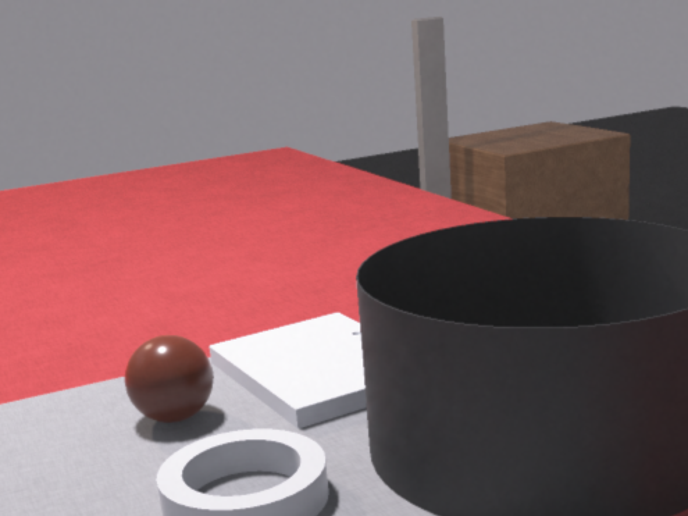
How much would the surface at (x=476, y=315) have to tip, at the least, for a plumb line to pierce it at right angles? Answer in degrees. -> about 90°
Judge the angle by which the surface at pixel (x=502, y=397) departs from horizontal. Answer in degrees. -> about 90°
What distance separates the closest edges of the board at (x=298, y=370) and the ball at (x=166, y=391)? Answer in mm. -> about 36 mm
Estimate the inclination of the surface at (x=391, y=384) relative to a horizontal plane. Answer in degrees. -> about 90°
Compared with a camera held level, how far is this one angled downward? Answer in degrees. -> about 16°
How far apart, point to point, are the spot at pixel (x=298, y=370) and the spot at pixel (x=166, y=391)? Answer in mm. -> about 118 mm
